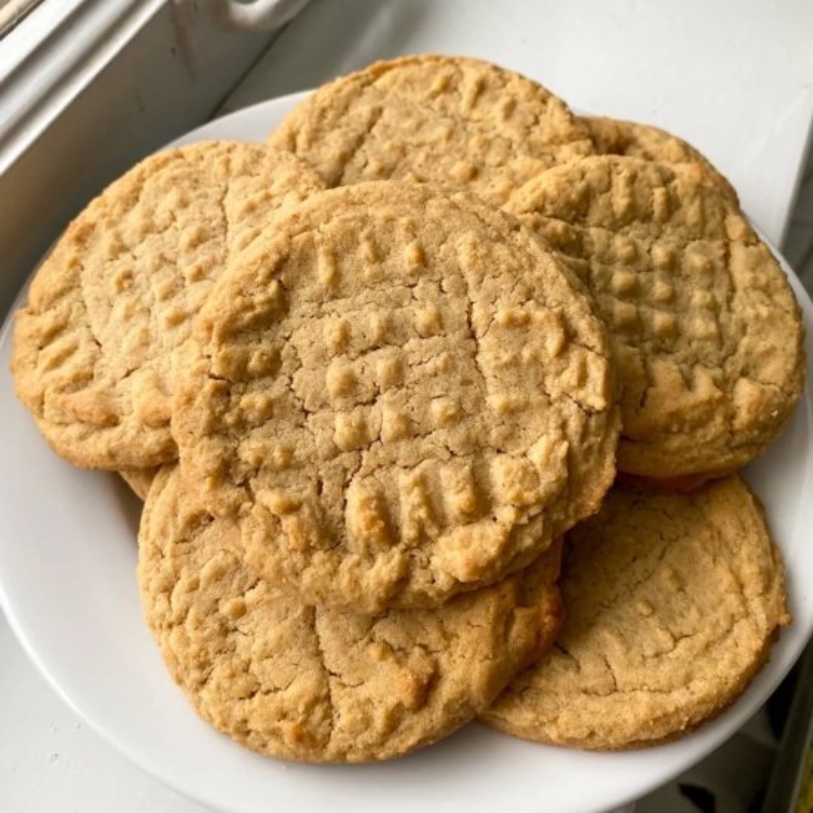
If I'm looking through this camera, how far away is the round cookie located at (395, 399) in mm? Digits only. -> 284
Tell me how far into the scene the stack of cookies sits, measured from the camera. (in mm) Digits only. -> 283
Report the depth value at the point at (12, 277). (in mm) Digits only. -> 349
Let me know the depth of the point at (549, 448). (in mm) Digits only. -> 279
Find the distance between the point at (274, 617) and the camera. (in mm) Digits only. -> 285
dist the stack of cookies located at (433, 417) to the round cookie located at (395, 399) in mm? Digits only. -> 8
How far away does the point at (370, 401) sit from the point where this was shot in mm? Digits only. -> 286
